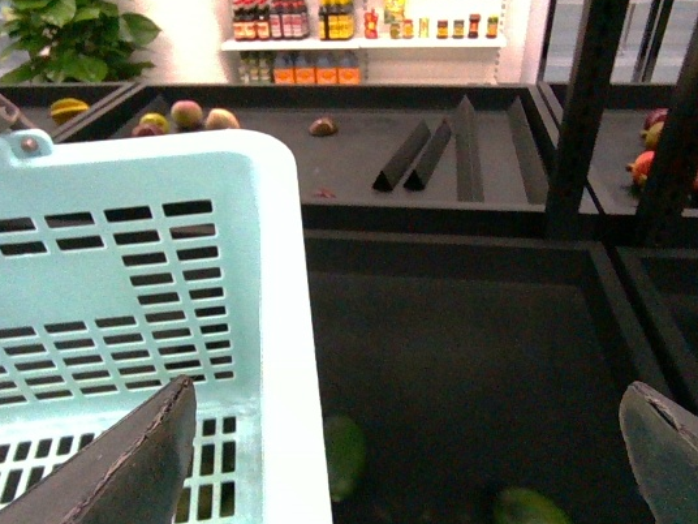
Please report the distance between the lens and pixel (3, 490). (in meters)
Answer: Approximately 0.333 meters
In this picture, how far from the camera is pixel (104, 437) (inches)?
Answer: Approximately 3.2 inches
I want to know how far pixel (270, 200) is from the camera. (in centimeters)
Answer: Approximately 24.4 centimeters
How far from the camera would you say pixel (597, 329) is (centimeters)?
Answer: Approximately 73.0 centimeters
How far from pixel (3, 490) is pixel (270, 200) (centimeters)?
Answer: Approximately 27.2 centimeters
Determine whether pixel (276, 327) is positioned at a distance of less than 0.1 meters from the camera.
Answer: No
